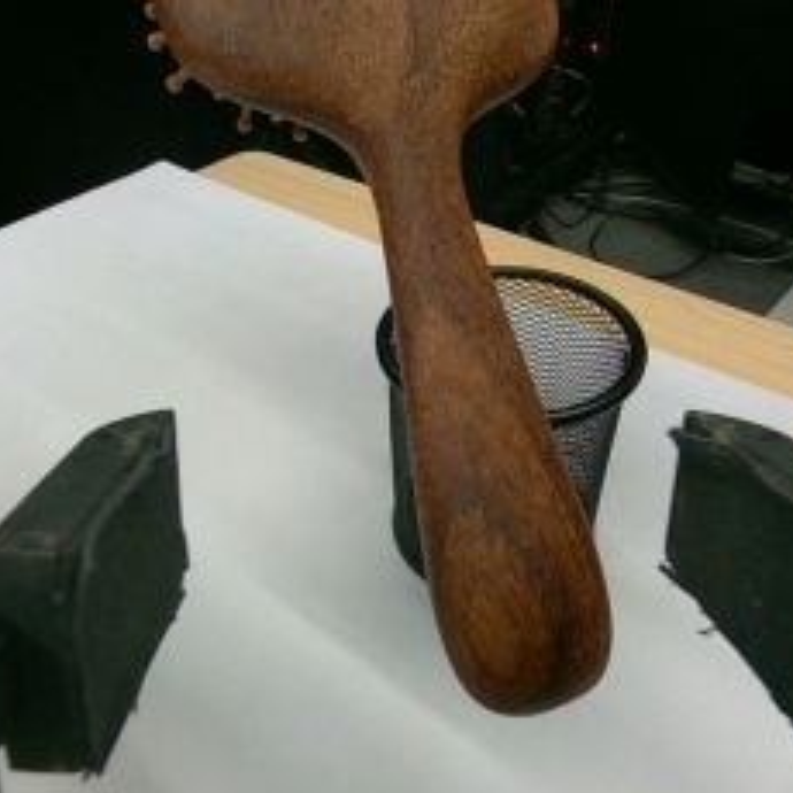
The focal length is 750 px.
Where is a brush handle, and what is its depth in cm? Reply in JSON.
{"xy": [515, 580], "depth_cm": 11.3}
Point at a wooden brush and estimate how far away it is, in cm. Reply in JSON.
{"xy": [380, 70], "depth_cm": 13.6}
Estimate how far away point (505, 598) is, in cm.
11.2
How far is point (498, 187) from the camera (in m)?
1.776
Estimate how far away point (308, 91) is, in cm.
13.7
